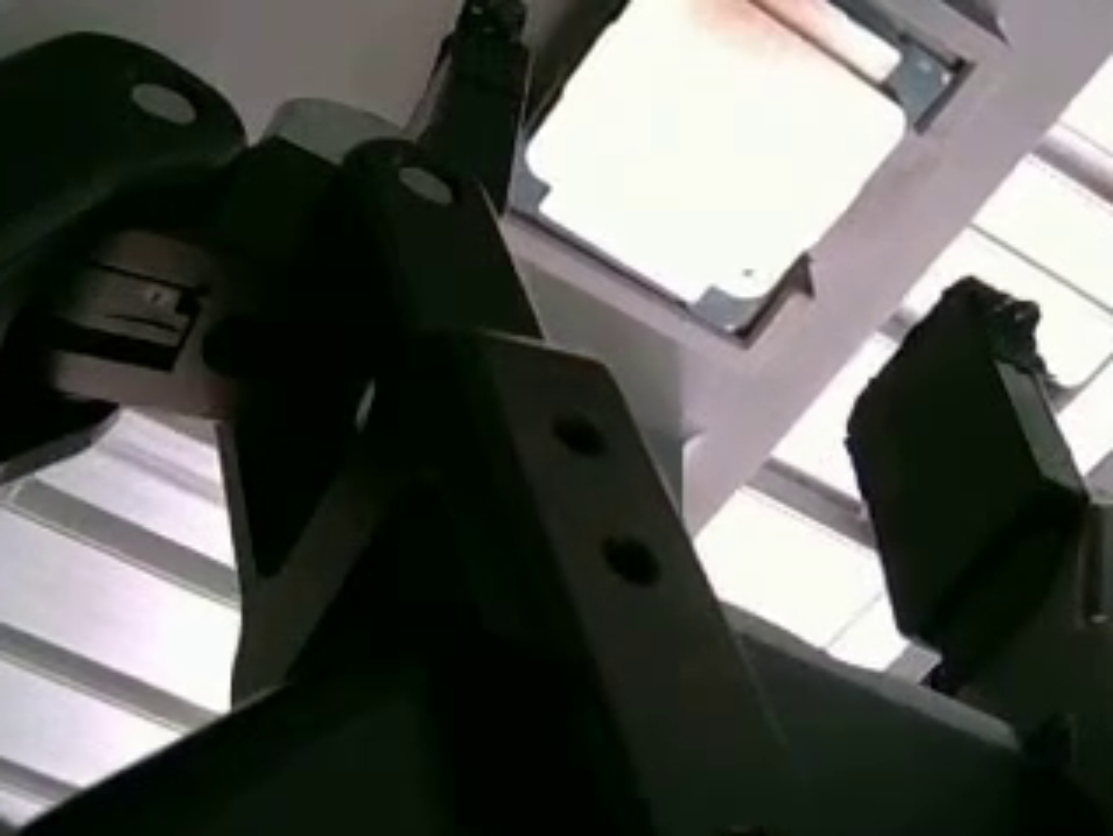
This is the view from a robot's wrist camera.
(1) narrower than 10 cm, the cpu?
Solution: yes
(2) What distance is the cpu from the camera at?
Solution: approx. 19.4 cm
